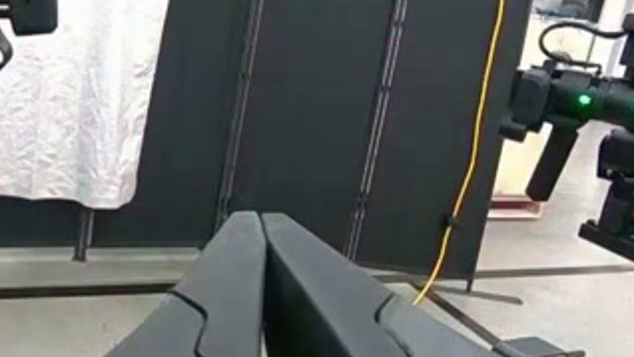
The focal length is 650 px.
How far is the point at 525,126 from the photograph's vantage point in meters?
0.860

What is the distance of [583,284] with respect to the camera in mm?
3102

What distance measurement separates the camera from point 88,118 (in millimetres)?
2206

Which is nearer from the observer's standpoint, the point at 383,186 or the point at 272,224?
the point at 272,224

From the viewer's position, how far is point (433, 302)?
2.689 meters

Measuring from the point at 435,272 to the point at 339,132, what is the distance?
73.1 cm

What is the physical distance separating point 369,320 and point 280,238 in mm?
27

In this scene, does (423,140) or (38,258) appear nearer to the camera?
(38,258)

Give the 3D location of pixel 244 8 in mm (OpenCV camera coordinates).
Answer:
(-276, -638, 2384)

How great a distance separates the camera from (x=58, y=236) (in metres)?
2.346

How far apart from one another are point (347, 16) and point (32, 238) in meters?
1.467

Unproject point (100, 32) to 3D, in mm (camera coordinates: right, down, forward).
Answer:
(-750, -505, 2123)

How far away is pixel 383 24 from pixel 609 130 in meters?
1.724

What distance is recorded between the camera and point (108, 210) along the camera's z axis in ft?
7.870

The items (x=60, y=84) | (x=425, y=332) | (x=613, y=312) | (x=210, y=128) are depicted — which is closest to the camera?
(x=425, y=332)

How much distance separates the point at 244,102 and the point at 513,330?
1.283 m

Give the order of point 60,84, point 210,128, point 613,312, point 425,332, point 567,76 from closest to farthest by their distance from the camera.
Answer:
1. point 425,332
2. point 567,76
3. point 60,84
4. point 210,128
5. point 613,312

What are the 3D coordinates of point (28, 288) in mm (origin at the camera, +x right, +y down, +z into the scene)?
(-992, 384, 2117)

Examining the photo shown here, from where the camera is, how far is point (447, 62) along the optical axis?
2.638 m

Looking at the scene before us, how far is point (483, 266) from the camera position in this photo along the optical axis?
3075 millimetres

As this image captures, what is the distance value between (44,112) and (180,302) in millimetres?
2268

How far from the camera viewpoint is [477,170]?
110.36 inches

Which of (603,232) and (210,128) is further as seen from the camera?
(210,128)
